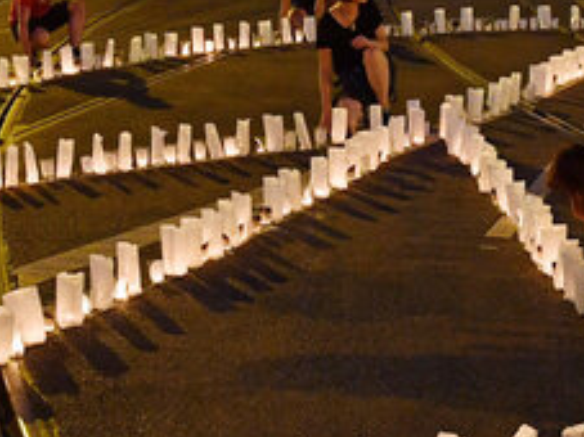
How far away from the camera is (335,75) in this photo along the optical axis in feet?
38.6

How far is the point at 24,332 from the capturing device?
6.84m

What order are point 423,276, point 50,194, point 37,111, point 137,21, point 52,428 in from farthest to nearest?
point 137,21 → point 37,111 → point 50,194 → point 423,276 → point 52,428

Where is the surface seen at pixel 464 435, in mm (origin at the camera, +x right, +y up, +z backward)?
(590, -740, -5822)

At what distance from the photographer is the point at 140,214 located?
29.9 feet

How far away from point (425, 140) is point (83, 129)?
2.36 meters

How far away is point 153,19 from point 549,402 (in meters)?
12.0

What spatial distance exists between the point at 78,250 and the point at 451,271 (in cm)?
187

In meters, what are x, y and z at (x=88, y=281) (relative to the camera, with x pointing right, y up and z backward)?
(-0.91, -0.28, -7.77)

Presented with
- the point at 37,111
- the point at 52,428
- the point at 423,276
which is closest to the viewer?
the point at 52,428

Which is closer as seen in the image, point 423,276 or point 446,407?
point 446,407

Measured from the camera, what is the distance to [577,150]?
5412mm

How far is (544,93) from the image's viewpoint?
12.3 metres

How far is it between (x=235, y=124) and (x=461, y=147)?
195 cm

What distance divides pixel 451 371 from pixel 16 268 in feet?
8.33

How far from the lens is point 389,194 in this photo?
941cm

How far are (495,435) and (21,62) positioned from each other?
29.0ft

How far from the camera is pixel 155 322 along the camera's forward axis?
283 inches

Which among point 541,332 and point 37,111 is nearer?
point 541,332

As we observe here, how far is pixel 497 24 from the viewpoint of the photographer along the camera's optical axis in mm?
16094

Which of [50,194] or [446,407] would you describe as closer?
[446,407]

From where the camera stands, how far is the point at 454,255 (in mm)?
8084

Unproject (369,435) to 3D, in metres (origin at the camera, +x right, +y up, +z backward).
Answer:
(0.27, -0.74, -5.84)
